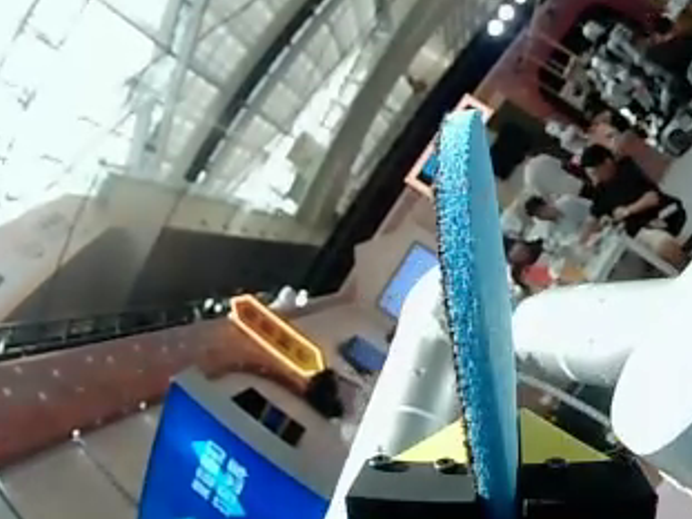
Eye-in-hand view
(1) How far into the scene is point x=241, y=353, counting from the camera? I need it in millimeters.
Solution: 4917 mm
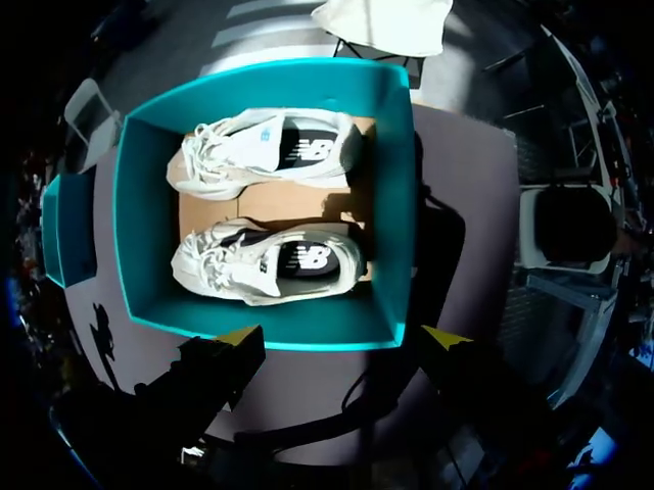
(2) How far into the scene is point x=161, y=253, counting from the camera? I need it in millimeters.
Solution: 271 mm
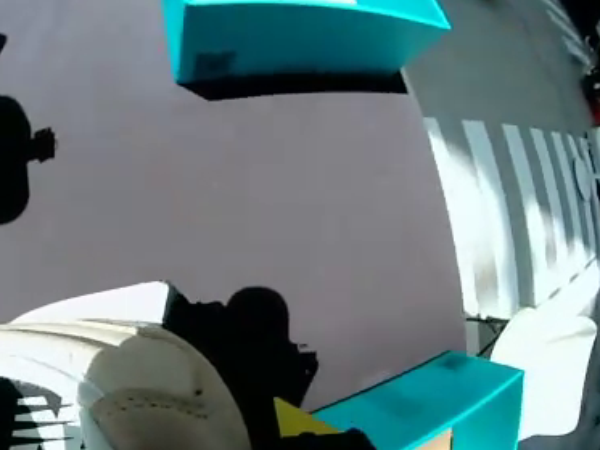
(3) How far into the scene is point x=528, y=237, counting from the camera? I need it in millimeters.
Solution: 1785 mm
